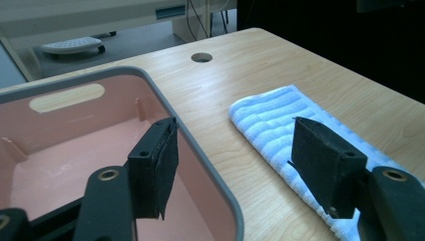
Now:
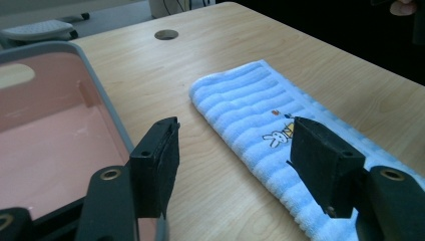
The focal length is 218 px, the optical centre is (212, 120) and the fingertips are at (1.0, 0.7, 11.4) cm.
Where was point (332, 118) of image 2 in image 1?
[358, 141]
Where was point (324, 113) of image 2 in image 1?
[351, 136]
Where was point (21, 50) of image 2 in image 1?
[99, 73]
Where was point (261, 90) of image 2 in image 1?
[292, 112]
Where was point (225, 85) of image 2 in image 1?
[260, 107]
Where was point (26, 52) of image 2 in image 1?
[102, 74]
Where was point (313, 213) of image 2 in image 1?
[348, 223]
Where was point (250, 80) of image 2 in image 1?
[282, 103]
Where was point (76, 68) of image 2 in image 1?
[139, 88]
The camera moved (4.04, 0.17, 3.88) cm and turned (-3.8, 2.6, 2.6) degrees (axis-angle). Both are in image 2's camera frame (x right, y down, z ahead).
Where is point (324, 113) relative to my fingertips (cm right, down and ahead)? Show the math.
In image 1: (351, 136)
Lens distortion: small, but there's too little parallax to triangulate reliably
Depth by eye ≈ 27.8 cm
Right of the camera = (x - centre x) × depth / focal length = (324 - 212) × 27.8 / 218 = 14.3 cm
Down from the camera = (y - centre y) × depth / focal length = (113 - 120) × 27.8 / 218 = -0.9 cm
Offset = (right, down, depth) - fingertips = (14.3, -0.9, 27.8) - (1.0, 0.7, 11.4) = (13.3, -1.6, 16.4) cm
If I closed now, would that point be between the fingertips? no
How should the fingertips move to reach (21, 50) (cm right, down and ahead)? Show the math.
In image 1: (99, 73)
Lens distortion: small
Without the rotation = (99, 73) rotated by (3.8, -2.6, -2.6) degrees = (82, 62)
Shift in x = 82 - 21 = 61 px
Pixels from centre = 82 - 212 = -130 px
Depth = (focal length × move right - pixels from centre × move ahead) / shift = (218 × 4.04 - (-130) × 3.88) / 61 = (880.72 - (-504.4)) / 61 = 1385.12 / 61 = 22.7 cm
Right of the camera ≈ -20.1 cm
Down from the camera ≈ -7.3 cm
Offset = (right, down, depth) - fingertips = (-20.1, -7.3, 22.7) - (1.0, 0.7, 11.4) = (-21.1, -8.0, 11.3) cm
If I closed now, would that point be between the fingertips? no
